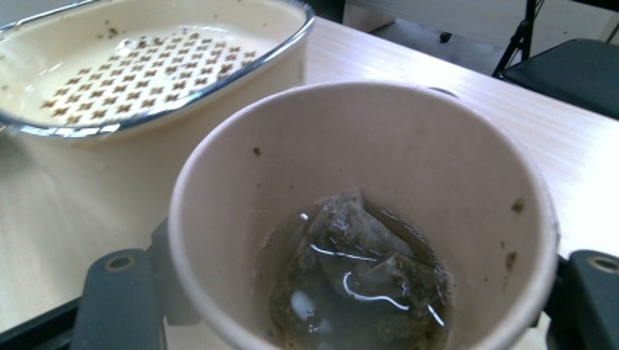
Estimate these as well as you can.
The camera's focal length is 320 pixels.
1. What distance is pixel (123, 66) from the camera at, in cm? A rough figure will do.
18 centimeters
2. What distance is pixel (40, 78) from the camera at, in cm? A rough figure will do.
17 centimeters
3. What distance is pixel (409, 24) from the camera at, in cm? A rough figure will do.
210 centimeters
